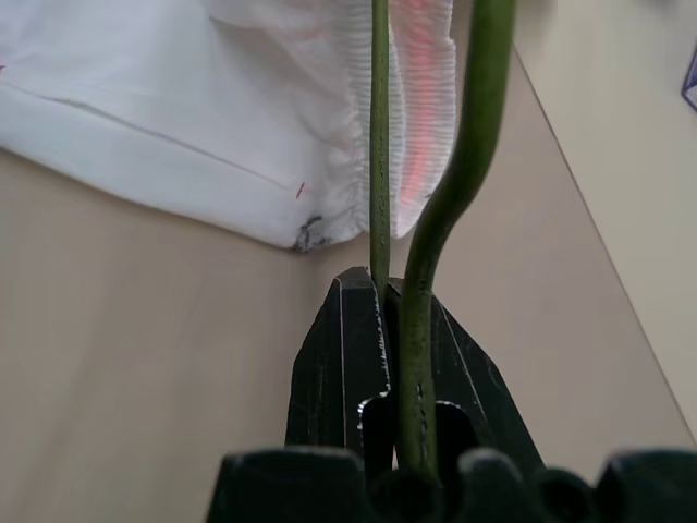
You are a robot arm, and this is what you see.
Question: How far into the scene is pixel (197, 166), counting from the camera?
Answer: 197 millimetres.

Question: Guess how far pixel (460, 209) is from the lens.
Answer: 63 millimetres.

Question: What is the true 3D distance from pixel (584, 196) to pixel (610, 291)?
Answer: 71 millimetres.

